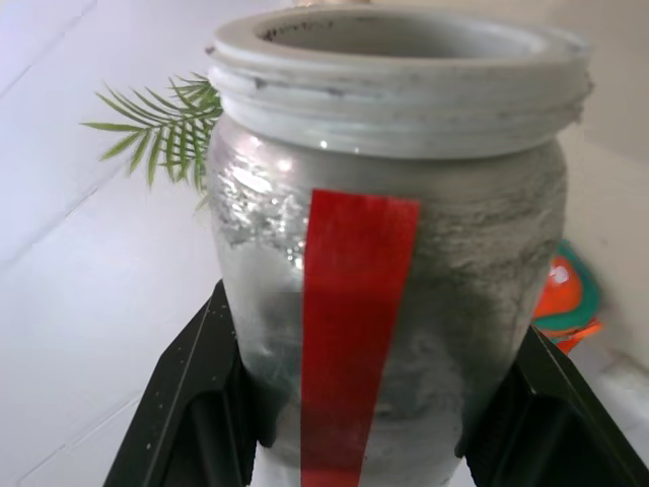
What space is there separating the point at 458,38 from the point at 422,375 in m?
0.05

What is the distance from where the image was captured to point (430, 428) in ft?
0.20

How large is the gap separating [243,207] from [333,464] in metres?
0.04

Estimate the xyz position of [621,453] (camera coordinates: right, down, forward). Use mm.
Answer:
(41, 29, 55)

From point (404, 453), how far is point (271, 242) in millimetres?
40

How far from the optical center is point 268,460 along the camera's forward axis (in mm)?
73

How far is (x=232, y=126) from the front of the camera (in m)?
0.06

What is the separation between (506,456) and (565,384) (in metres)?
0.01

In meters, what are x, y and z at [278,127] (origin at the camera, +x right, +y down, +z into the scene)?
(-0.006, -0.015, 0.052)

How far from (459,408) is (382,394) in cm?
1.4

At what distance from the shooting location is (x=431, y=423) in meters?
0.06

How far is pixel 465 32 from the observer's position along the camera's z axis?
2.48 inches

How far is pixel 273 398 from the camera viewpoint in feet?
0.20

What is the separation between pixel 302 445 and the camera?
64 mm

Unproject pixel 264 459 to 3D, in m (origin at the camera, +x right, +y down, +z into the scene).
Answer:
(-0.011, 0.040, 0.074)

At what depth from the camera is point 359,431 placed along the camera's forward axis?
60 mm

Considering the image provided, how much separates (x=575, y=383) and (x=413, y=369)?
29 mm

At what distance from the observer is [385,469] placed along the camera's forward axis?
6.6 cm
